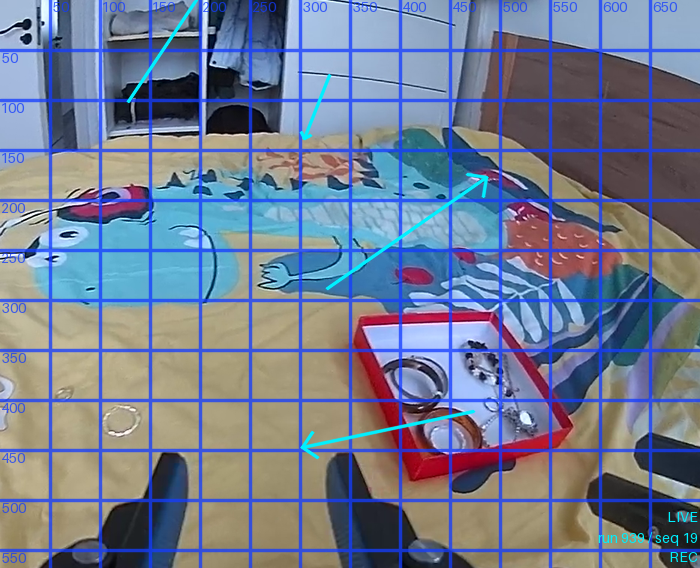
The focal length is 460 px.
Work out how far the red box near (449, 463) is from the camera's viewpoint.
408 millimetres.
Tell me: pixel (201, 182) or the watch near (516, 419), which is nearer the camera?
The watch near (516, 419).
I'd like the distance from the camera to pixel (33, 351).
445 millimetres.
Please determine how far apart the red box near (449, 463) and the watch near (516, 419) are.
129 millimetres.
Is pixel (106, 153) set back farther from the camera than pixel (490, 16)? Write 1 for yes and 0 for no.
0
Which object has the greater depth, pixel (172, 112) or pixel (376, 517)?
Pixel (172, 112).
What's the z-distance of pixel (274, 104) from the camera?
1761 millimetres.
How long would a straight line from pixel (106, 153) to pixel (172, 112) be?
624 millimetres.
